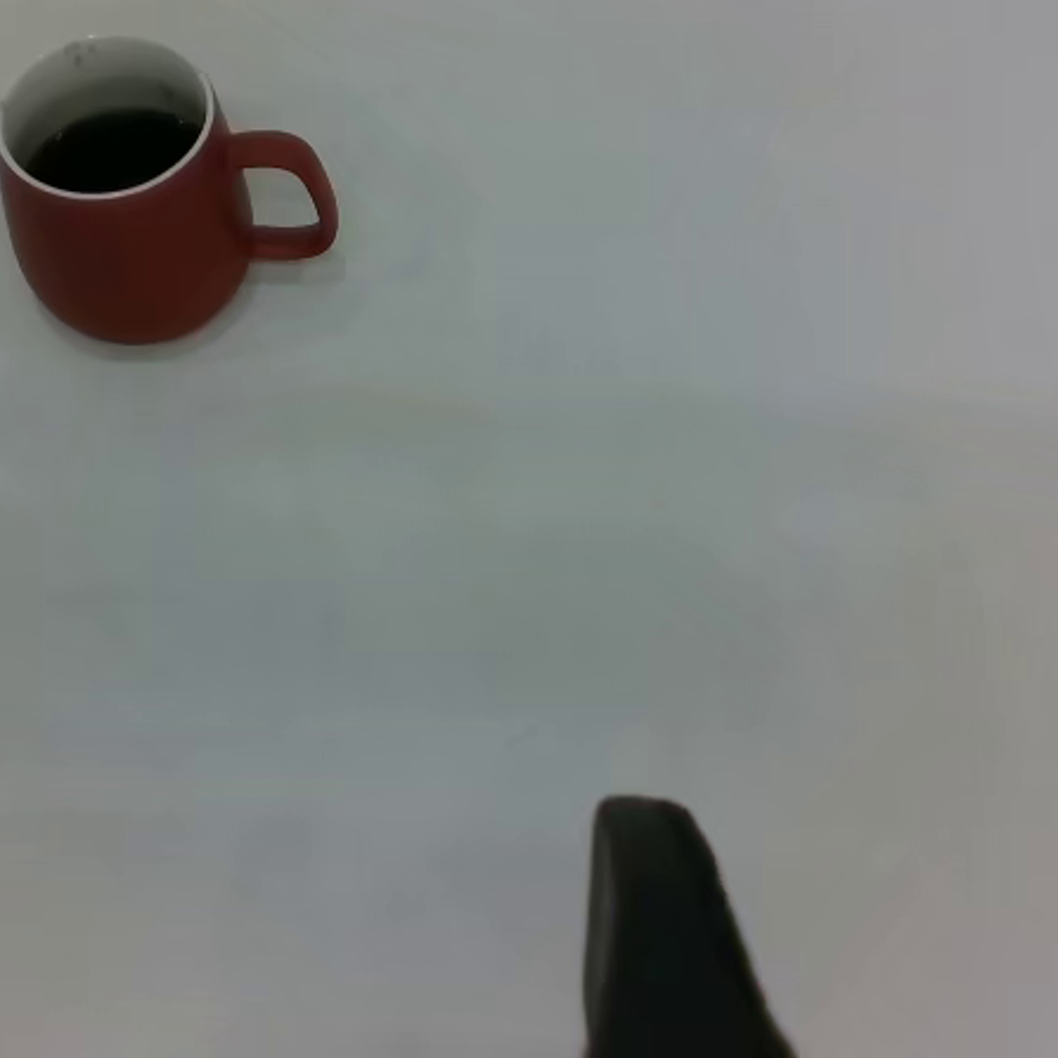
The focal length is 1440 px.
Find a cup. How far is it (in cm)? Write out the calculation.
Location: (126, 218)
Opposite edges: (65, 45), (223, 304)
Span in pixels = sqrt((223 - 65)^2 + (304 - 45)^2) = 303 px
Actual span: about 11.6 cm
Distance = focal length * actual span / span in pixels = 1440 * 11.6 / 303 = 55.1 cm
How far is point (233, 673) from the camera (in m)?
0.509
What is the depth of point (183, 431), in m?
0.559
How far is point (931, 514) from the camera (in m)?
0.542
